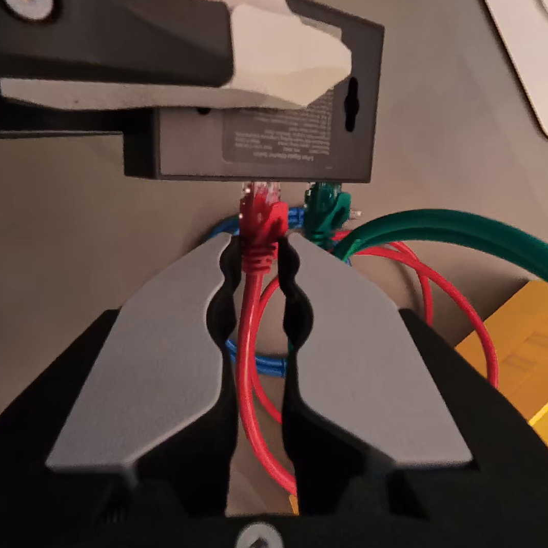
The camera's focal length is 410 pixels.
Q: distance between point (172, 26) and the green plug seen at (325, 206)? 3.5 inches
How far apart, point to point, are point (310, 147) and point (113, 86)? 2.7 inches
Given the switch seen at (253, 142) and the green plug seen at (325, 206), return the one farther from the camera. the green plug
am i right that point (248, 453) is further from camera than point (310, 147)
Reply YES or NO. YES
Work out how far the switch seen at (253, 142) is from point (246, 457). 9.8 inches
Which has the larger distance to the camera, point (246, 457) or point (178, 482)? point (246, 457)
Compute the depth of point (172, 26) in camera coordinates. 2.8 inches
